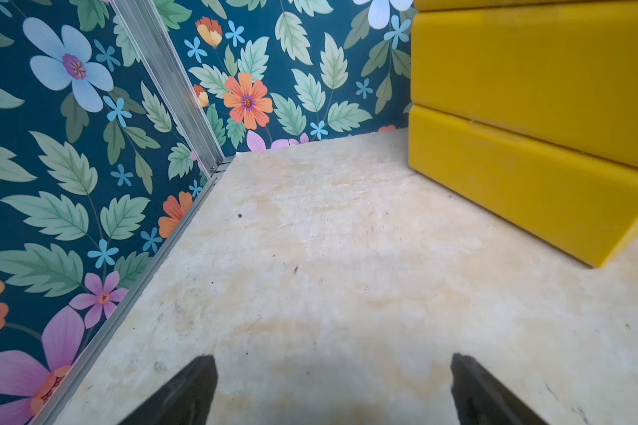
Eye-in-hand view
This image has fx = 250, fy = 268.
Sideways distance, fingertips to the yellow drawer @ column 582, row 200?
[a] right 18 centimetres
[b] left 18 centimetres

a

What vertical offset, in the gripper frame, lies between the yellow drawer @ column 582, row 200 and the gripper's approach axis?
[a] up 2 centimetres
[b] down 2 centimetres

a

Quick check: fingertips to the yellow drawer @ column 582, row 200, along the approach axis, how far?
[a] 10 centimetres
[b] 17 centimetres

a

